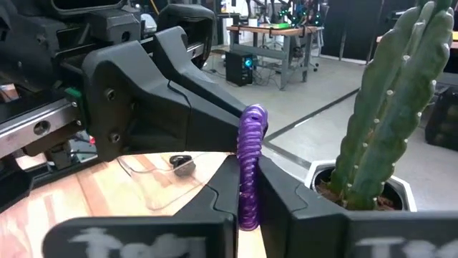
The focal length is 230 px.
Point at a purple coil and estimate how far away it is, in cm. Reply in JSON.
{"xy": [253, 119], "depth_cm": 10.1}
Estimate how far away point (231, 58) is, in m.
3.871
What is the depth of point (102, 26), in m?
0.112
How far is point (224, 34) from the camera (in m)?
4.854
